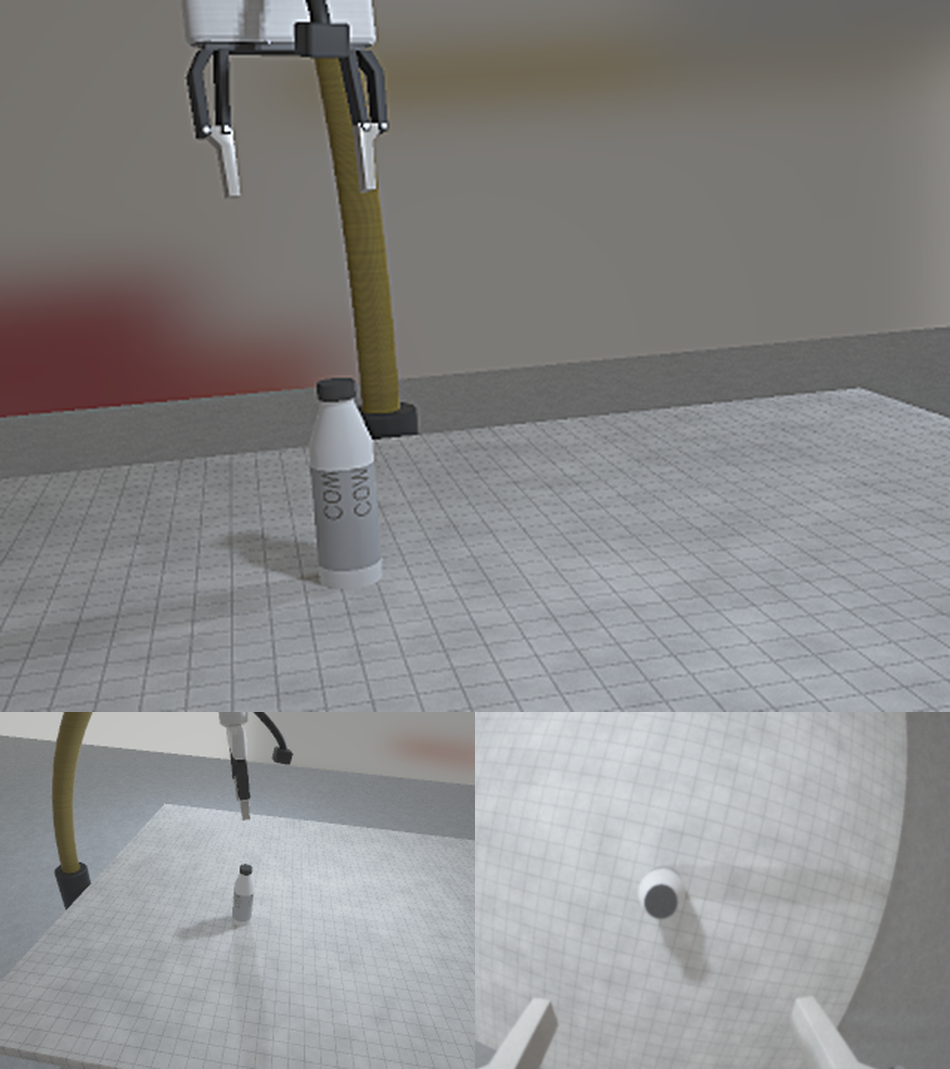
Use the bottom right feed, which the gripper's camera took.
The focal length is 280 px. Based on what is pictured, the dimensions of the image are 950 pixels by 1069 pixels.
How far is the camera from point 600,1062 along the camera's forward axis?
427 millimetres

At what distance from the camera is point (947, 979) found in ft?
5.10

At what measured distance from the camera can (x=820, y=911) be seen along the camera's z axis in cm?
44.5

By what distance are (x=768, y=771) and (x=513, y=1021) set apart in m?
0.64

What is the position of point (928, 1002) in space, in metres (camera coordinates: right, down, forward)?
(1.682, 0.831, 1.547)

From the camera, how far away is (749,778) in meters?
0.39

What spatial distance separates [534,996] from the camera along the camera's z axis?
389 mm

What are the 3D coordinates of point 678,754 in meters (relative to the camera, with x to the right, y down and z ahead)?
(-0.046, -0.201, 0.372)

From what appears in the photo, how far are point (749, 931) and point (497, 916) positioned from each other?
42.0cm

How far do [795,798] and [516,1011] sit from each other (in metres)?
0.62

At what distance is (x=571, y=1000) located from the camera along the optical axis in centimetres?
40.0

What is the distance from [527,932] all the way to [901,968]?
186.8cm

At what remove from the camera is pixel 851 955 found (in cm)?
47.2

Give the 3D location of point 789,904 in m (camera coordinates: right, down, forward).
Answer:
(0.126, 0.022, 0.434)

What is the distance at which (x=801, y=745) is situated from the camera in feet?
1.31

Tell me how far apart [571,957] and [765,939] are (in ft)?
1.03

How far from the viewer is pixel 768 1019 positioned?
0.46m
